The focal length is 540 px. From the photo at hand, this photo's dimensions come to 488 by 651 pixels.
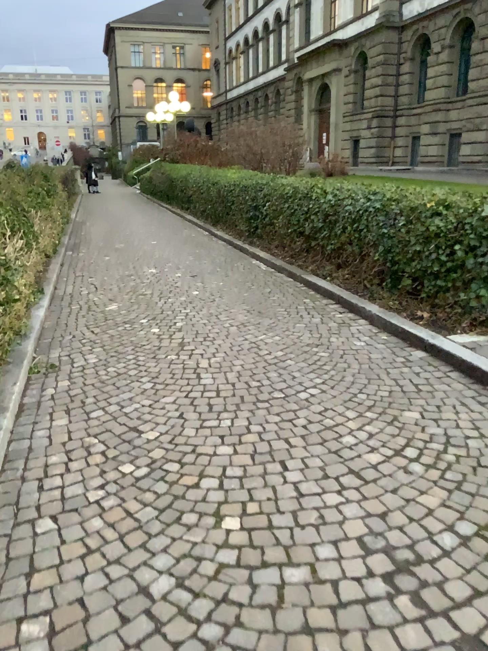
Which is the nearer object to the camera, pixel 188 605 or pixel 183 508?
pixel 188 605

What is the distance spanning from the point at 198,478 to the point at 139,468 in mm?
318

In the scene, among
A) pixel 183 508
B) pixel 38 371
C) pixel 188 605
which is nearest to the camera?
pixel 188 605

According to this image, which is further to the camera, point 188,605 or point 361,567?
point 361,567

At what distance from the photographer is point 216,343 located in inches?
174

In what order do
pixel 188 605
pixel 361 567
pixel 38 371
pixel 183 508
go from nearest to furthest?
pixel 188 605 < pixel 361 567 < pixel 183 508 < pixel 38 371

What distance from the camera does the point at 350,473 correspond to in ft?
8.54

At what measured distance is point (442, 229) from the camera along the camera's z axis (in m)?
4.64

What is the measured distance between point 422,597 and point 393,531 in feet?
1.13

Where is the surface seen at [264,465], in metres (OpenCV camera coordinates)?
(0.11, 0.73, 2.68)

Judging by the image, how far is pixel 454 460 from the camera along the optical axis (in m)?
2.69

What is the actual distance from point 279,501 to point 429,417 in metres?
1.22

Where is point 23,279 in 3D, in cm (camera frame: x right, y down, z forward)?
(-202, -35, 493)

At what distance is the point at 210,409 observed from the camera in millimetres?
3312

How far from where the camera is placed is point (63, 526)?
2.25 meters

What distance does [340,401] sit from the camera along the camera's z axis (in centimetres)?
338

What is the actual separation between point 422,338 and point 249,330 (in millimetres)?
1441

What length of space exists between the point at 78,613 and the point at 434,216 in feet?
14.0

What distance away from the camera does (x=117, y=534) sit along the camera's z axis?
7.21ft

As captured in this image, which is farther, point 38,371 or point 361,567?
point 38,371

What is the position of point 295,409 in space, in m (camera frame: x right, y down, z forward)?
(0.32, 0.56, 3.29)

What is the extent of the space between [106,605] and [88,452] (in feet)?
3.58

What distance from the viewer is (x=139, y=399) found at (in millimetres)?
3465
